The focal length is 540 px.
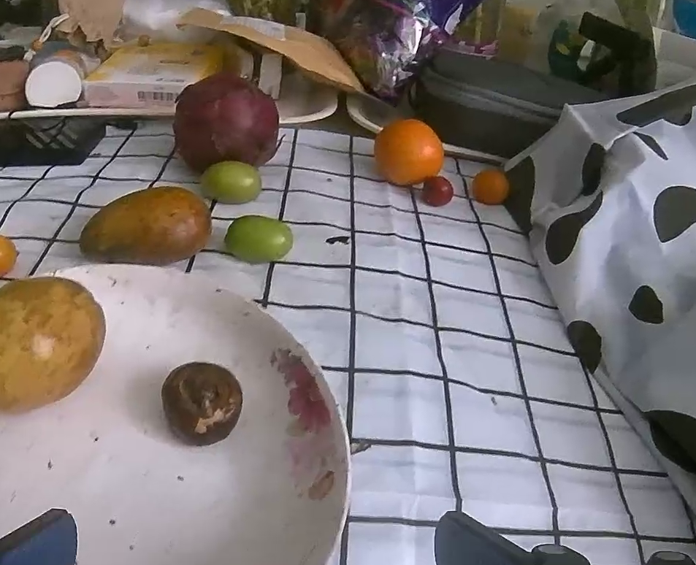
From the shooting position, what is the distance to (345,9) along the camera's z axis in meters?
0.51

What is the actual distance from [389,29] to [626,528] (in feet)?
1.44

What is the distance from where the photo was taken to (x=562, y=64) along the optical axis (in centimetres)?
55.5

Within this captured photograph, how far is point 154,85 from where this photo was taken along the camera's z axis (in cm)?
44.7

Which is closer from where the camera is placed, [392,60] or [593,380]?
[593,380]

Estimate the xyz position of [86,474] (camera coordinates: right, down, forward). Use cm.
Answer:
(-10.2, 7.3, 18.7)

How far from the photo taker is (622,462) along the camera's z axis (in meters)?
0.24

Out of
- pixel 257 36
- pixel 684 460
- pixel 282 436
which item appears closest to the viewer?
pixel 282 436

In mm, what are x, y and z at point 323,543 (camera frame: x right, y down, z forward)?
(-6, 82, 160)

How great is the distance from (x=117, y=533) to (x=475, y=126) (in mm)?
390

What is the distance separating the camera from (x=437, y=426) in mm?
240

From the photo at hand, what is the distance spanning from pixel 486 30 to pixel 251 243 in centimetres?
42.4

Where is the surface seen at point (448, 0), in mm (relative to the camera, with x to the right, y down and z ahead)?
(102, -269, 464)

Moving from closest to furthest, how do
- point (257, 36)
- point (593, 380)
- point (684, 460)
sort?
point (684, 460) → point (593, 380) → point (257, 36)

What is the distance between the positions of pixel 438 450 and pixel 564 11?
0.54m

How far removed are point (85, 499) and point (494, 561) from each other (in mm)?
156

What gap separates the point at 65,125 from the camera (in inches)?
16.15

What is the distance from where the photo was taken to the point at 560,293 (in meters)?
0.33

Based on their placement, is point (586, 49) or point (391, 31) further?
point (586, 49)

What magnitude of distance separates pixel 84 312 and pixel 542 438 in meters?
0.22

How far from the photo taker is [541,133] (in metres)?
0.42

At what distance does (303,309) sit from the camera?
287mm

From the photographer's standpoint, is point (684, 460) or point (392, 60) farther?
point (392, 60)
